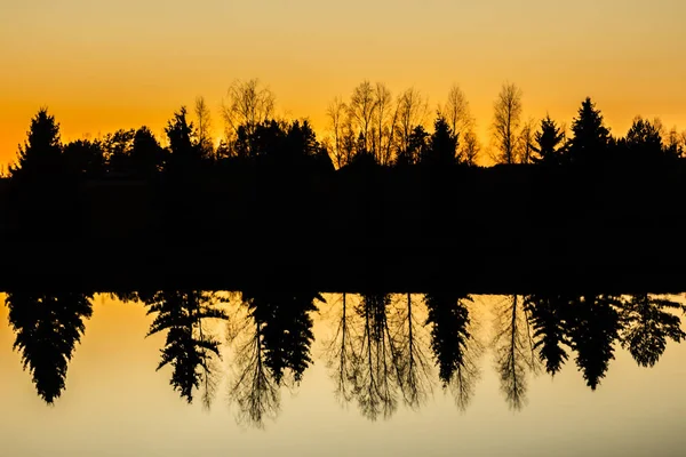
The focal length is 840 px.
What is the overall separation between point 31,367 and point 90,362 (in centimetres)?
187

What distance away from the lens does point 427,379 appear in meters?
25.0

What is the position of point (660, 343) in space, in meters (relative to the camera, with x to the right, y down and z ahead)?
(10.68, 3.87, 28.38)

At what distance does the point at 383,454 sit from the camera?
56.7 ft

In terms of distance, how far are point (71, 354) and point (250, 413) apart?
10.6 m

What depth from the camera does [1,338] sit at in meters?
33.2

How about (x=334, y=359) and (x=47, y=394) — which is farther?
(x=334, y=359)

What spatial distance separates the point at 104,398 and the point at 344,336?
37.8ft

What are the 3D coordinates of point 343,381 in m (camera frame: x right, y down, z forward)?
(0.02, 4.57, 25.22)

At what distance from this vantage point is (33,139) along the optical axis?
235ft

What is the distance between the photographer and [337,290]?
45344mm

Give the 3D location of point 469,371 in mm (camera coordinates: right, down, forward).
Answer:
(3848, 4370, 25672)

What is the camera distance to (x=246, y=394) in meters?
23.5

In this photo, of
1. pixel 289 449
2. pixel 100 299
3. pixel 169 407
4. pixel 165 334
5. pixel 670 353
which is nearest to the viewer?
pixel 289 449

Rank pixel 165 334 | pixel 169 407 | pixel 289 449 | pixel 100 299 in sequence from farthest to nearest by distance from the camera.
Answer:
pixel 100 299, pixel 165 334, pixel 169 407, pixel 289 449

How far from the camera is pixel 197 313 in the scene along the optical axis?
37469mm

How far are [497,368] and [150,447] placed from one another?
1185cm

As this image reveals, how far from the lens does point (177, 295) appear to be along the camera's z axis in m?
44.0

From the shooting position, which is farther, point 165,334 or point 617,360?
point 165,334

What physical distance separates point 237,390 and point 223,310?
14.9 metres

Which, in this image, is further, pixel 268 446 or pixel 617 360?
pixel 617 360

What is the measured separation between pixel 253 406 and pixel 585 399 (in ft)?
28.4

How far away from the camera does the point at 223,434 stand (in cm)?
1956
